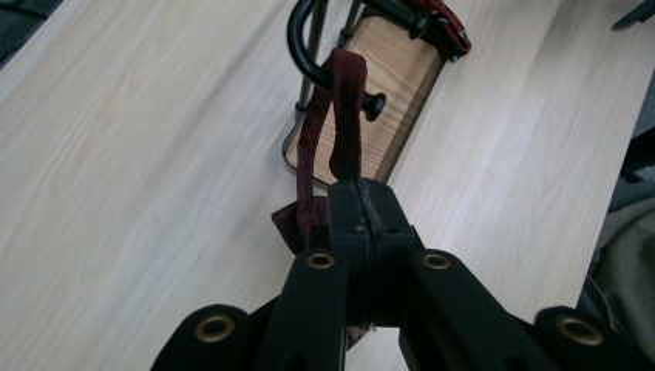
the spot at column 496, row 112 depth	363 mm.
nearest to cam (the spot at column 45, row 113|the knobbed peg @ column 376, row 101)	The knobbed peg @ column 376, row 101.
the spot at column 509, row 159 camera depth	353 mm.
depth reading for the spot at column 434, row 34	349 mm.
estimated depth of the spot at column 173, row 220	306 mm.
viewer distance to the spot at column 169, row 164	315 mm.
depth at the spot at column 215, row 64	338 mm.
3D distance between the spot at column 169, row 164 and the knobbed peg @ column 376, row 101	250 mm.
